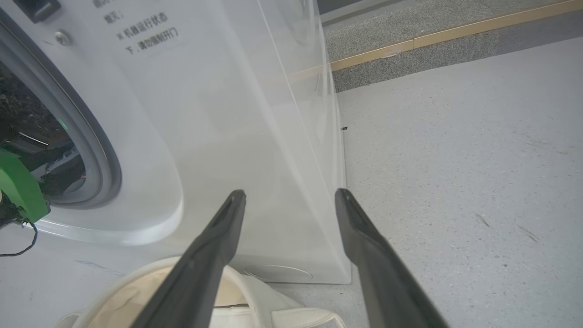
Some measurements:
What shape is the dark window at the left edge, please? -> Round
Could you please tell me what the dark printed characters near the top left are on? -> The white front of the machine
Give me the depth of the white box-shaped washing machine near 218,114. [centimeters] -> Approx. 14.1 cm
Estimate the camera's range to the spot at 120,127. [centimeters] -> Approx. 18.7 cm
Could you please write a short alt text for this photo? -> Gripper view of a white front-loading washing machine
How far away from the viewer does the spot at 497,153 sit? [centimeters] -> Approx. 52.6 cm
